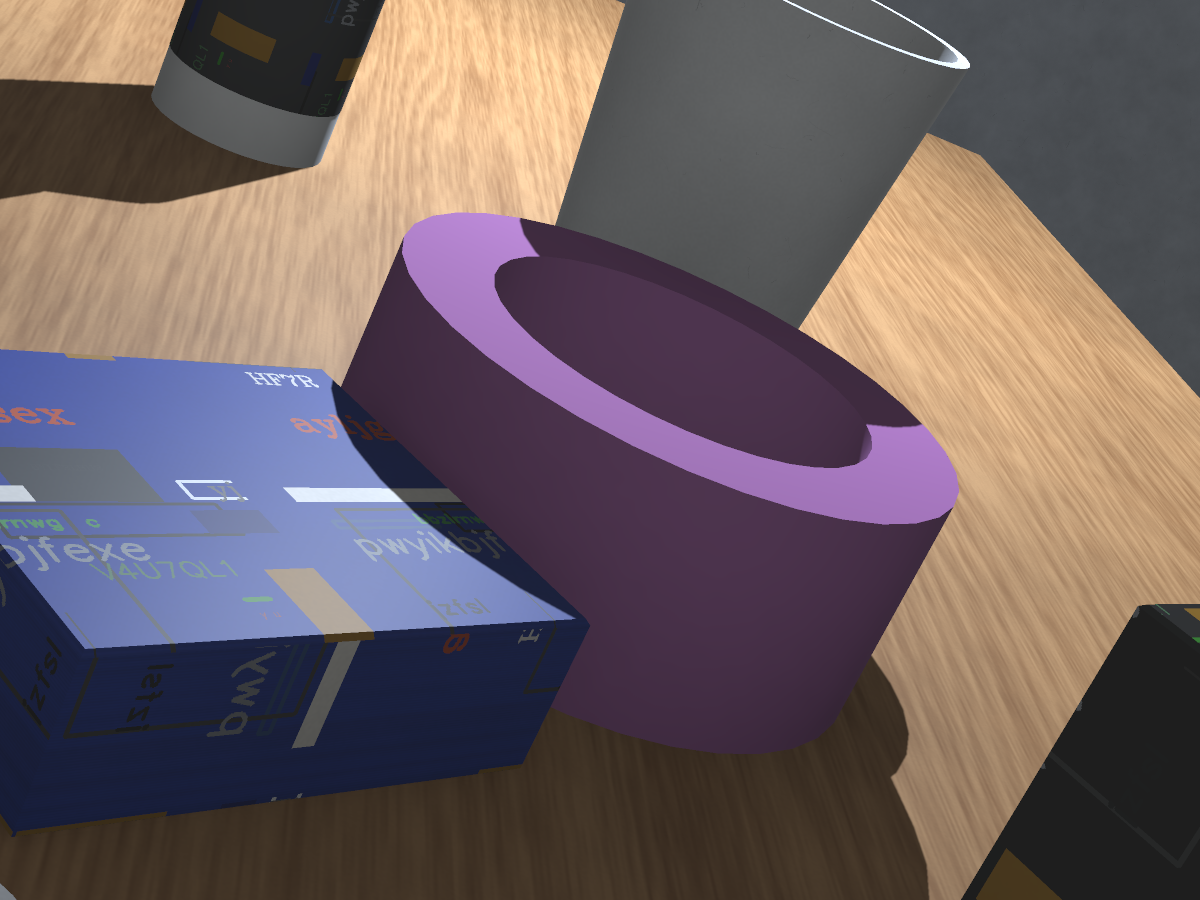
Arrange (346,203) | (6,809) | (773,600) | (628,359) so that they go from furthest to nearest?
(346,203), (628,359), (773,600), (6,809)

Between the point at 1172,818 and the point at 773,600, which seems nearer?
the point at 1172,818

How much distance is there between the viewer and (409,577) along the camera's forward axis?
0.972ft

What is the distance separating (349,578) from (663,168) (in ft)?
0.585

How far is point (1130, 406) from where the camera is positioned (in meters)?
0.702

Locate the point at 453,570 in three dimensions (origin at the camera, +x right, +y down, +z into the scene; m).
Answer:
(-0.022, 0.018, 0.304)

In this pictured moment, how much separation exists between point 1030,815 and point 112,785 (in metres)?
0.121

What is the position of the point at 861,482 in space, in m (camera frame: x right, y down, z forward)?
(0.045, 0.006, 0.356)

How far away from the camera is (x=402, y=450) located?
1.100 ft

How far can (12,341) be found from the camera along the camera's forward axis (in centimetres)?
37.8

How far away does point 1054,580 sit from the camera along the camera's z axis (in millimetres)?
507

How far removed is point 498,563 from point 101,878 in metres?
0.083

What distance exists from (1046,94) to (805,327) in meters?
2.403

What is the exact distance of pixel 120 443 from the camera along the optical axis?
29.5 centimetres

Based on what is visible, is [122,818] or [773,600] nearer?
[122,818]

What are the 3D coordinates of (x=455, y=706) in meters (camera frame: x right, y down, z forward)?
(-0.021, 0.037, 0.298)

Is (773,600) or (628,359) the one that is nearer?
(773,600)

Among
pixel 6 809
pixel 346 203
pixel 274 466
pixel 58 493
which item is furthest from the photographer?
pixel 346 203

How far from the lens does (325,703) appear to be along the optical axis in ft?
0.913

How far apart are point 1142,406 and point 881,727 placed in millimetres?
353

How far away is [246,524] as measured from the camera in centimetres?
28.9

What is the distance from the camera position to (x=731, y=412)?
0.416 metres
